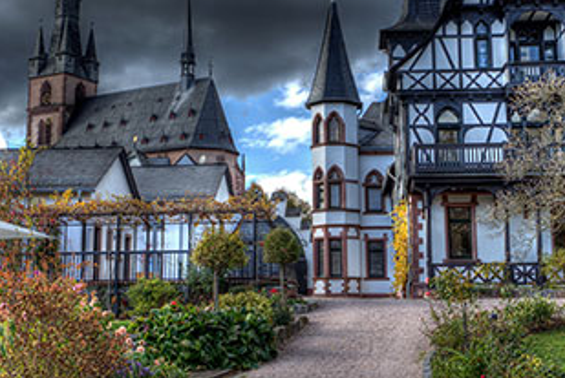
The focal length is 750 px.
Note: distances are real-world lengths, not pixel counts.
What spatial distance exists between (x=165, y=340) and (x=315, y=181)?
72.9ft

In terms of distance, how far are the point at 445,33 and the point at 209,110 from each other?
43.2 metres

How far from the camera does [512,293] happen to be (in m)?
18.8

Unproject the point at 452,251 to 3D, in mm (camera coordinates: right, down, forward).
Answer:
(5640, 2033, 24724)

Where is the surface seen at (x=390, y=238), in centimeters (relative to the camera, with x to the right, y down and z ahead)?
(497, 223, 3435)

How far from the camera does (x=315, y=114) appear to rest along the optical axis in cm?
3356

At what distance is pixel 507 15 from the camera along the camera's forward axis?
970 inches

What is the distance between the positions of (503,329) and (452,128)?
1495cm

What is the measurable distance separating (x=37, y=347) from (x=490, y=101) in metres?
20.8

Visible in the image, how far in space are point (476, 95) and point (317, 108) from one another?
9.59 metres

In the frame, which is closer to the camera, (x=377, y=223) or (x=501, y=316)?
(x=501, y=316)

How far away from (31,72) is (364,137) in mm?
49866

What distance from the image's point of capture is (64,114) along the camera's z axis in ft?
243

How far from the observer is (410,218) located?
25337 millimetres

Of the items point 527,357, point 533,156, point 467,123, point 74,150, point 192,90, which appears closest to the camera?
point 527,357

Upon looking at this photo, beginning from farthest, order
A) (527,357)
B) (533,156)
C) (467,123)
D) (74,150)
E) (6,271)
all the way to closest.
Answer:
(74,150)
(467,123)
(533,156)
(6,271)
(527,357)

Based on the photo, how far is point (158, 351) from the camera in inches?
424

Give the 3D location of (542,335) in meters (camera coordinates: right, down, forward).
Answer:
(4.93, 2.76, 14.23)

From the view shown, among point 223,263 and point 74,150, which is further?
point 74,150

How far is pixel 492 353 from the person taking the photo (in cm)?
903

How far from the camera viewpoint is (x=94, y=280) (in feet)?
79.2

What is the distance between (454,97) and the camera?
25391mm

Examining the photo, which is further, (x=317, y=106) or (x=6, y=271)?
(x=317, y=106)
